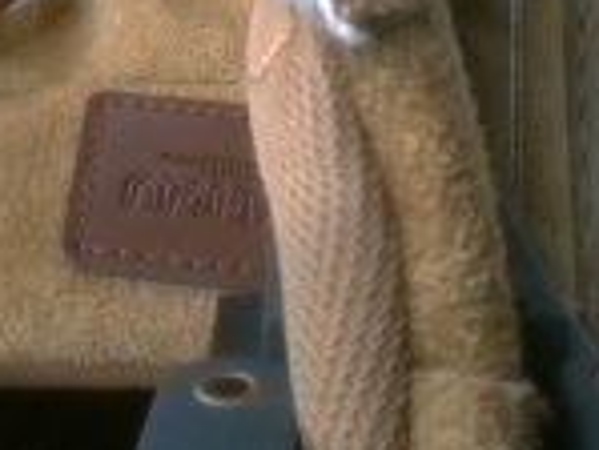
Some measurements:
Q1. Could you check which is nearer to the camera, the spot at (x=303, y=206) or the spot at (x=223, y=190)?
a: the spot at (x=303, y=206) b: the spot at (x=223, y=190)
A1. a

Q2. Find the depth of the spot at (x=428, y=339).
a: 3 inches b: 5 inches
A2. a

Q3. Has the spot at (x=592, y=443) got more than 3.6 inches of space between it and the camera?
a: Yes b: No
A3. b

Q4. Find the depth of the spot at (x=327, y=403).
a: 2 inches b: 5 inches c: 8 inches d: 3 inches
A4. d

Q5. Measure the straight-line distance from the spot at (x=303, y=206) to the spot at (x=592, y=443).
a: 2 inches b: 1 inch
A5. b

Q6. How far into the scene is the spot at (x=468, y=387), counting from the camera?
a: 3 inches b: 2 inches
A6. a

